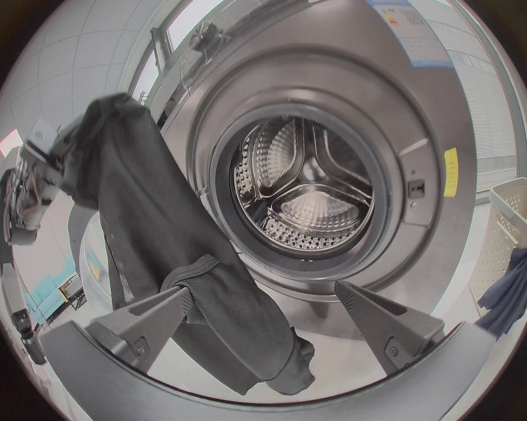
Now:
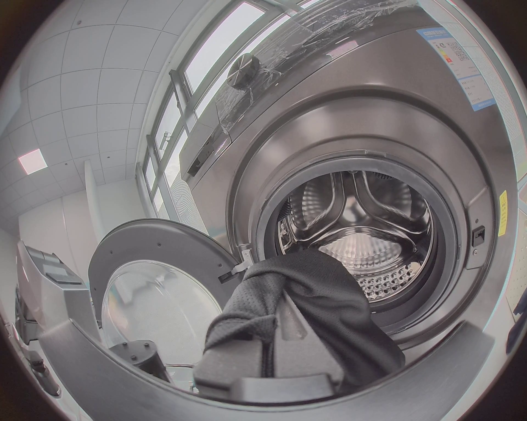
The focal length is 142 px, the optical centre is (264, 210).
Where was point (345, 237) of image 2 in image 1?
[303, 195]
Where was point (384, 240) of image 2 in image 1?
[341, 201]
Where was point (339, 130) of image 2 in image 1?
[275, 82]
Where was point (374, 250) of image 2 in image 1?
[330, 210]
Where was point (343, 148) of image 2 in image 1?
[274, 96]
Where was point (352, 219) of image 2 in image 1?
[311, 178]
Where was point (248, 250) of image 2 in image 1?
[205, 194]
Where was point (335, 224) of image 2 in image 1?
[296, 182]
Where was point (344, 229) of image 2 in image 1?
[302, 186]
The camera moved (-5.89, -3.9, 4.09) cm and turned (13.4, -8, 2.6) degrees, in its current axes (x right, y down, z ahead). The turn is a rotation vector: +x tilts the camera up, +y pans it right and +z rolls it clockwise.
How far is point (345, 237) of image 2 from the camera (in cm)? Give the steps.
Same point in image 1: (303, 195)
Lens distortion: too large to triangulate
Depth ~ 43.5 cm
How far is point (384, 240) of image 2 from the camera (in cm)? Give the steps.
Same point in image 1: (341, 201)
Lens distortion: too large to triangulate
Depth ~ 36.0 cm
